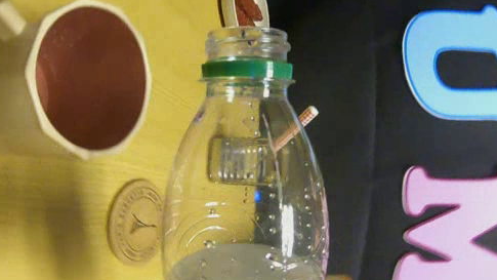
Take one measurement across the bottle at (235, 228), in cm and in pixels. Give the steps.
True span: about 5.5 cm
Endpoints: (162, 228), (327, 228)
Span in the image = 327 - 162 = 165 px
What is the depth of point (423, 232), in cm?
60.6
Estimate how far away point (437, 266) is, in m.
0.58
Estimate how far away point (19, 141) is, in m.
0.13
